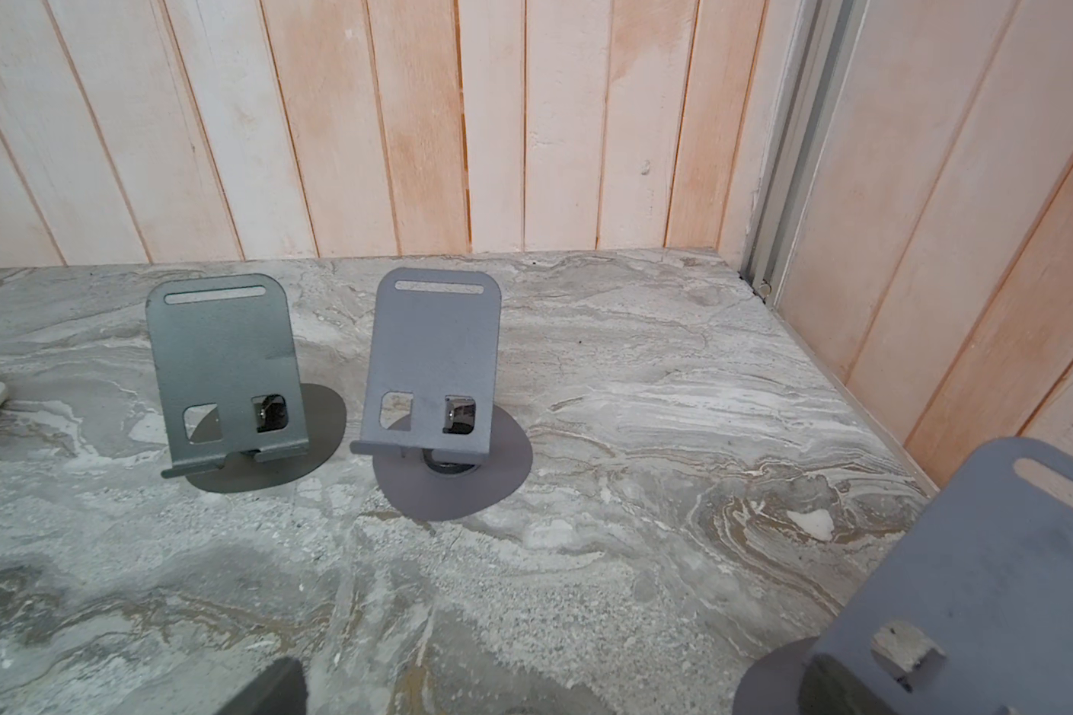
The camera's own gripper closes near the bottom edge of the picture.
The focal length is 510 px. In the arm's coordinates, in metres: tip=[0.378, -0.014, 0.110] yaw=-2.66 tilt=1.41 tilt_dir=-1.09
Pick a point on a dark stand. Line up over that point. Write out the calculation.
Dark stand: at (223, 372)
Going straight down, the gripper lands: below the picture
Error right in the picture ≈ -0.150 m
Error up in the picture ≈ 0.153 m
Picture right, in the arm's axes = (cos(yaw), sin(yaw)) = (cos(-2.66), sin(-2.66)) = (-0.886, -0.463)
Picture up, in the arm's axes = (-sin(yaw), cos(yaw)) = (0.463, -0.886)
Move = error right · picture right + error up · picture up = -0.150 · (-0.886, -0.463) + 0.153 · (0.463, -0.886) = (0.204, -0.066) m
New position = tip + move = (0.378, -0.014) + (0.204, -0.066) = (0.582, -0.080) m
Length of the move = √(0.204² + (-0.066)²) = 0.214 m
Lined up before the move (within 0.02 m)? 0.214 ≥ 0.02, so no
